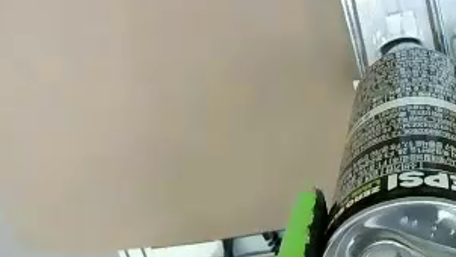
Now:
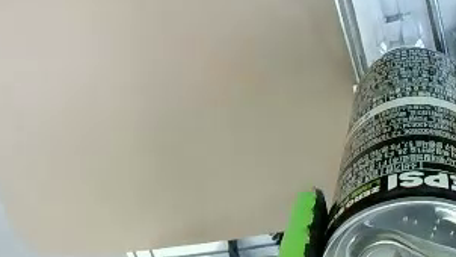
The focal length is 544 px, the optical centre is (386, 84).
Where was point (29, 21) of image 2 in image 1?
[37, 13]
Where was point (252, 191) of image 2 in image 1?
[251, 186]
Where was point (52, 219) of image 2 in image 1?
[48, 214]
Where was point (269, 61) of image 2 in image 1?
[271, 55]
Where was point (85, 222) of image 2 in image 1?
[81, 218]
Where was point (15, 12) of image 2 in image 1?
[24, 4]
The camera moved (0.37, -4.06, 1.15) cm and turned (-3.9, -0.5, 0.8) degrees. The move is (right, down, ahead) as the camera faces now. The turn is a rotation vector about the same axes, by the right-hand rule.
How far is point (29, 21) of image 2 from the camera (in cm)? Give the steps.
In image 1: (37, 13)
Lens distortion: too large to triangulate
Estimated depth ~ 49.8 cm
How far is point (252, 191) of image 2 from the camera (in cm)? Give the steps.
In image 1: (251, 186)
Lens distortion: small
Corrected for the turn = (251, 186) rotated by (3.9, 0.5, -0.8) degrees = (259, 150)
Shift in y = 150 - 191 = -41 px
Pixels from centre = 150 - 84 = 66 px
Depth = (focal length * move down - pixels from centre * move ahead) / shift = (544 * (-4.06) - 66 * 1.15) / (-41) = (-2208.64 - 75.9) / (-41) = -2284.54 / (-41) = 55.7 cm
